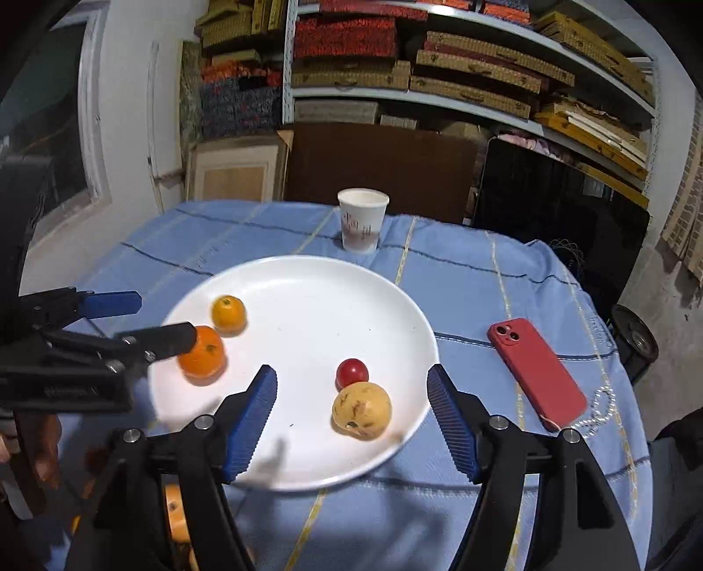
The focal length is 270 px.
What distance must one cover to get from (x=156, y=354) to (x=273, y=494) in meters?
0.127

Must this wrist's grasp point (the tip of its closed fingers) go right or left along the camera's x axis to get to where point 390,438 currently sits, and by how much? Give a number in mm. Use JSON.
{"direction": "right", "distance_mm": 24}

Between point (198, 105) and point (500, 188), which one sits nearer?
point (500, 188)

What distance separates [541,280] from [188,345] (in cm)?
47.9

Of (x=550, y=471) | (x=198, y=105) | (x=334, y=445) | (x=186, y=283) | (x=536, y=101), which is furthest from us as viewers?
(x=198, y=105)

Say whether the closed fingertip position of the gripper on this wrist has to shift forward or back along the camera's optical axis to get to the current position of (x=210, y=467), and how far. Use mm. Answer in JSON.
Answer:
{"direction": "back", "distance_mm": 76}

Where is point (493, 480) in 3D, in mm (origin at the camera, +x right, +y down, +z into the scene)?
(35, 46, 50)

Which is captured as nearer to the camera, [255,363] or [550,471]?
[550,471]

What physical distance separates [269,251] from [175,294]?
6.15 inches

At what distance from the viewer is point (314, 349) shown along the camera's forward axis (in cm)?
25.3

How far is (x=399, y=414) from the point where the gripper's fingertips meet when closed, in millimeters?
83

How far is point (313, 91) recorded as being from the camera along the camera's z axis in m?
0.945

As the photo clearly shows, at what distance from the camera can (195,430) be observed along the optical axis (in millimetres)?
65

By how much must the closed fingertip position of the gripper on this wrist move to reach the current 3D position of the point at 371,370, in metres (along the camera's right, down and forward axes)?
(0.015, 0.027, 0.107)

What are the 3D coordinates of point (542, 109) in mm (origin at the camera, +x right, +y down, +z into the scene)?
(861, -868, 767)

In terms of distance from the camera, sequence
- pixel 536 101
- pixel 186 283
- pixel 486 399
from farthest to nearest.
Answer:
1. pixel 536 101
2. pixel 186 283
3. pixel 486 399

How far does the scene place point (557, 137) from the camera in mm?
778

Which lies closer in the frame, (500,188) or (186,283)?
(186,283)

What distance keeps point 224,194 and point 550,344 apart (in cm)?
143.1

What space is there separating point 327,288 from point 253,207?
33.7 cm

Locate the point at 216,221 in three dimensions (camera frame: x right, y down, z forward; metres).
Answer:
(-0.273, -0.156, 0.477)

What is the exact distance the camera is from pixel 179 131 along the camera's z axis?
1.064m

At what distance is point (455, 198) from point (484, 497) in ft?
3.938

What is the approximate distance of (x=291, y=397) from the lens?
0.212m

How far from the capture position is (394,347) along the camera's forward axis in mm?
250

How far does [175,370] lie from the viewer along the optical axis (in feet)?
0.650

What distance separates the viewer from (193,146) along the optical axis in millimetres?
1135
